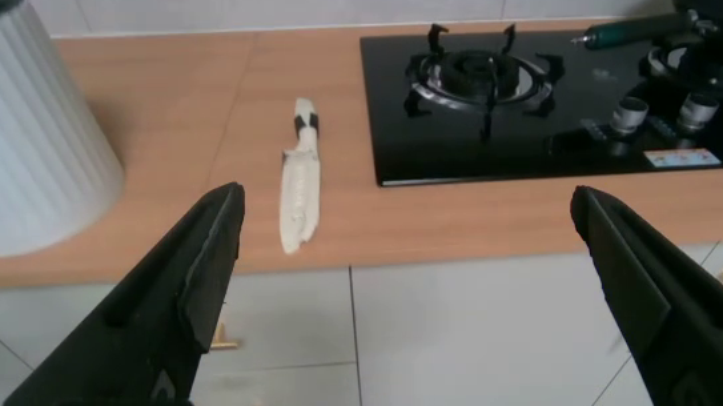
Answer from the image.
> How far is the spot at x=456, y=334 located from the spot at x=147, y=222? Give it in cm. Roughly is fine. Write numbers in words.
thirty-eight centimetres
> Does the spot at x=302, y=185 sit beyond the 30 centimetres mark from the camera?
yes
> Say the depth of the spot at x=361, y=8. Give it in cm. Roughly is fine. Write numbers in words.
eighty-two centimetres
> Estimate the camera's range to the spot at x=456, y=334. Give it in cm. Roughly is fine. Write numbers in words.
fifty-four centimetres
